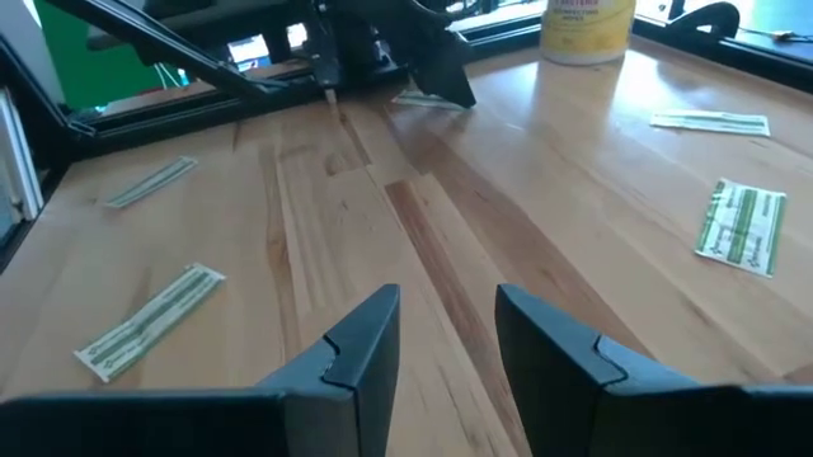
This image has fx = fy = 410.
The TCP, moving up or down in the tool frame to center on the green-and-white strip at (108, 356), needs to go 10.6 centimeters down.
The narrow pale-green-and-white paper strip packet at (738, 241) lies roughly 24.8 centimeters from the fingertips.
Measured left/right from the fingertips, the green-and-white strip at (108, 356) sits 20.0 centimeters left.
The fingertips would come level with the green-and-white strip at (108, 356) after a forward move of 11.2 centimeters.
